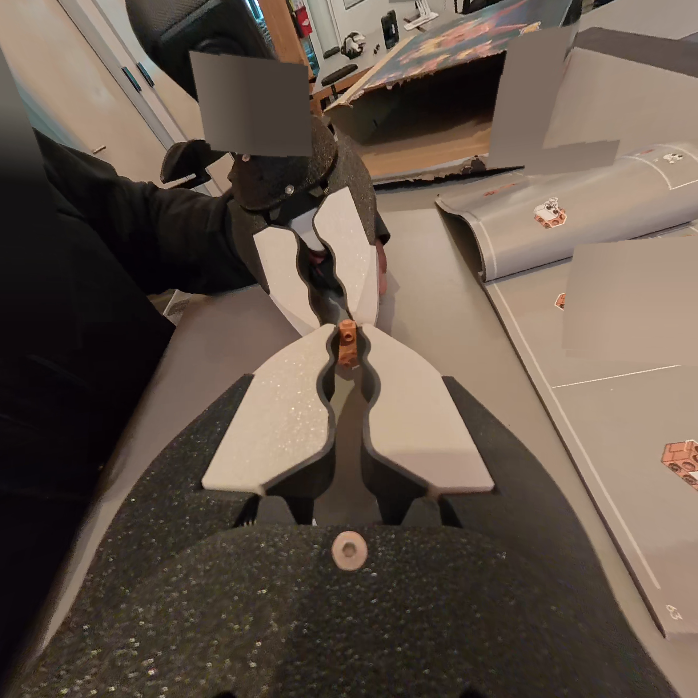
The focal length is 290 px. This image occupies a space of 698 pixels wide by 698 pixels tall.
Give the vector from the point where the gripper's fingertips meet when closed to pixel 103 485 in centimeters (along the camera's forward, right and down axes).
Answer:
(8.3, -19.0, 11.6)

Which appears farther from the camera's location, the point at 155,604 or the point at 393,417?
the point at 393,417

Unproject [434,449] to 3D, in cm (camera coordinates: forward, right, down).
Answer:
(7.2, 2.1, 2.5)

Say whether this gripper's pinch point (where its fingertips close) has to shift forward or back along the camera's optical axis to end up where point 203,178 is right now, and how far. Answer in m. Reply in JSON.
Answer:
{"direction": "forward", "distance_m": 0.368}

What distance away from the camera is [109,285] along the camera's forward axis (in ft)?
0.865

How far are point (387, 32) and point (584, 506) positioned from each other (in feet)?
6.823

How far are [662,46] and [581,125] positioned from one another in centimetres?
18.2

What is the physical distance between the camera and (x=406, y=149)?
410 mm

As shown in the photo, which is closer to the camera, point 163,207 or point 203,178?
point 163,207

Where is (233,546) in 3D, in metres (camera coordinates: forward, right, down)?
(0.050, -0.020, 0.034)

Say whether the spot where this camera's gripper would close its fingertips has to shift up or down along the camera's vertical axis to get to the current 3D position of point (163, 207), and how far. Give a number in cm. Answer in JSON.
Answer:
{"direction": "up", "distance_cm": 13.7}

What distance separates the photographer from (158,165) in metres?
2.471

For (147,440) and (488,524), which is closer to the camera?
(488,524)

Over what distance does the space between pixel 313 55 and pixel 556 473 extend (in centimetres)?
511.7

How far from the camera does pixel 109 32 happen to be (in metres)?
2.150

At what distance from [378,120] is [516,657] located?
2.096 ft

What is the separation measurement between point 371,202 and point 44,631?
12.42 inches

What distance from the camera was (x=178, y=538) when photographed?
0.054 meters

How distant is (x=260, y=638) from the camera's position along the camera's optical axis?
0.133 ft

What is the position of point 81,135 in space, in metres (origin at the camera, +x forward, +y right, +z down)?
(1.885, -1.722, -1.377)

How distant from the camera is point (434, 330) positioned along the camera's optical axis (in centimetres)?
20.9

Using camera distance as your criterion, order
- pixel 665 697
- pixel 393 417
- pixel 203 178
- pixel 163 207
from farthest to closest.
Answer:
pixel 203 178, pixel 163 207, pixel 393 417, pixel 665 697

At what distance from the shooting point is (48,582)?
0.618 feet

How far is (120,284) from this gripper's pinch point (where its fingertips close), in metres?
0.257

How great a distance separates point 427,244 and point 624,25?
1.671 feet

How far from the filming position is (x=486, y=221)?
19.8 centimetres

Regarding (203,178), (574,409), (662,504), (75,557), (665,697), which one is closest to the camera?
(665,697)
